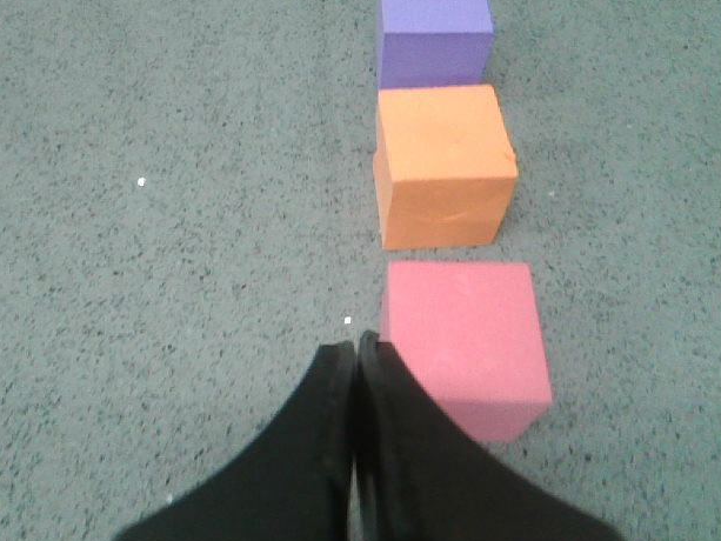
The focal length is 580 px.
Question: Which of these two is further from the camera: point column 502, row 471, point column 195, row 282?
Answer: point column 195, row 282

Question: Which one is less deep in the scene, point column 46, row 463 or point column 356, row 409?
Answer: point column 356, row 409

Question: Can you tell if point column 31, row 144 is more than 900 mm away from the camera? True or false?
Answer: false

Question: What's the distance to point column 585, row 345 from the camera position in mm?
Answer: ~290 mm

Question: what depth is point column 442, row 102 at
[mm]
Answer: ~287 mm

